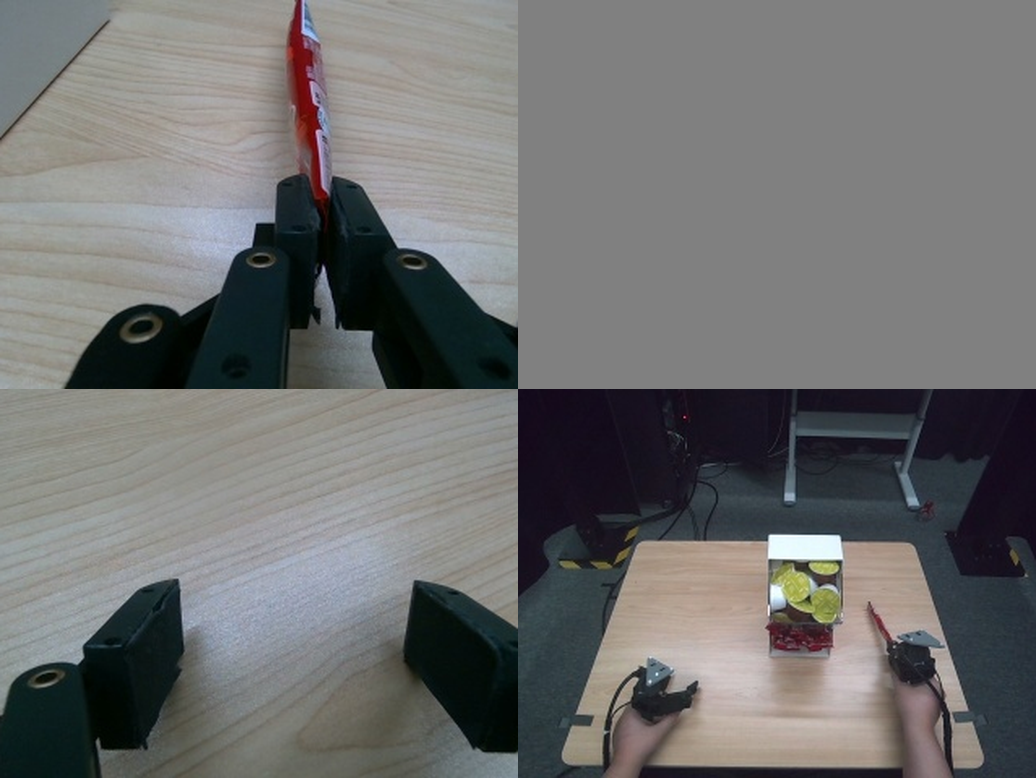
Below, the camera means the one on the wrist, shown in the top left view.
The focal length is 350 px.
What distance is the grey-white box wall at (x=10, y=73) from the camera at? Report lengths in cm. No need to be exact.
15 centimeters or so.
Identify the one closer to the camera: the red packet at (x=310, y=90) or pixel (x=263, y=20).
Pretty sure it's the red packet at (x=310, y=90).
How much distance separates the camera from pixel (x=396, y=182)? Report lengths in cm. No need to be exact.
14 centimeters from the camera.
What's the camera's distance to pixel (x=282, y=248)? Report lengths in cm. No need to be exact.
Looks like 8 centimeters.
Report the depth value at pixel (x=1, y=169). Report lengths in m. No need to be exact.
About 0.15 meters from the camera.
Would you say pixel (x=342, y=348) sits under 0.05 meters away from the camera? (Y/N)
N
